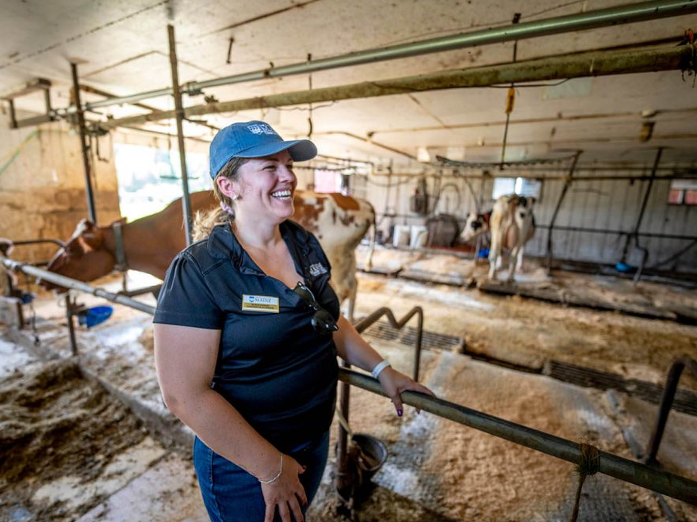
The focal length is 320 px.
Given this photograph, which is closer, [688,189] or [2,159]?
[2,159]

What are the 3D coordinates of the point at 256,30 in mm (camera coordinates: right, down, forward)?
(-806, -2015, 2801)

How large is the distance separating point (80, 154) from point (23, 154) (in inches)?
42.9

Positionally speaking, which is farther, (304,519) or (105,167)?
(105,167)

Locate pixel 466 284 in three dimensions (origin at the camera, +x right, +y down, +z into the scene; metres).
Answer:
(2.59, 0.52, 7.21)

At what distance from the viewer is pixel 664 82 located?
11.9ft

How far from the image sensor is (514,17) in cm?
246

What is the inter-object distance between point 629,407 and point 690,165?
11.5 metres

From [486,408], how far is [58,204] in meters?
8.57

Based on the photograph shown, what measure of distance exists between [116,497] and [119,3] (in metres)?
3.46

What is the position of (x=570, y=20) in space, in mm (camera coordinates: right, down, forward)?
(1190, -1291, 1764)

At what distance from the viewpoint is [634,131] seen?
6051 millimetres

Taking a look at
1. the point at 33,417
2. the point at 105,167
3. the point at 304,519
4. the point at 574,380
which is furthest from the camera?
the point at 105,167

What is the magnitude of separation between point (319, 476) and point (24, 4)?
3.84m

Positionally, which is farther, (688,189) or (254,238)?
(688,189)

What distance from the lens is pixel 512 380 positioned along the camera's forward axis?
3.32 metres

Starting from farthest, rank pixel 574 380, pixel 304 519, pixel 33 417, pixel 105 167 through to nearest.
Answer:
pixel 105 167
pixel 574 380
pixel 33 417
pixel 304 519

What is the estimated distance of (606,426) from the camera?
2730mm

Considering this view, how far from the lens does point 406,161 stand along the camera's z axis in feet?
41.0

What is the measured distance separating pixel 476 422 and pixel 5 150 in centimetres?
864

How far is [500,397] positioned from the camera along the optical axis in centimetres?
305

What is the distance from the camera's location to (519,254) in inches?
335

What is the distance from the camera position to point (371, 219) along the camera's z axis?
4.91 metres
